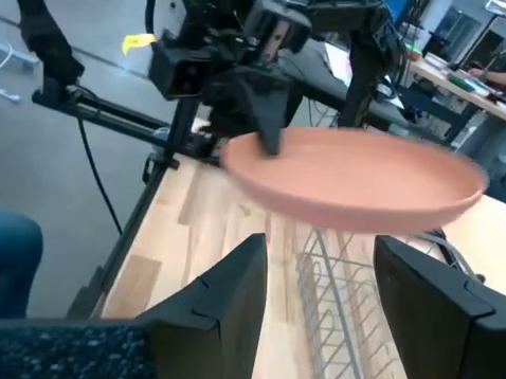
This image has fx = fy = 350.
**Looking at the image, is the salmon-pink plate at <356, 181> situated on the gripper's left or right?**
right

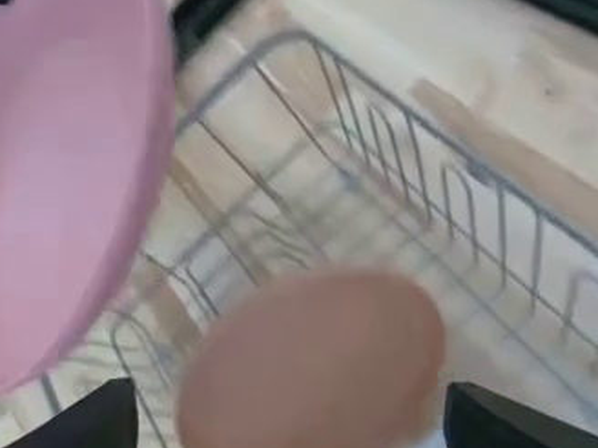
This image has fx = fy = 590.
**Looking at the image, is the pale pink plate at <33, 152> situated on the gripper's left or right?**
left

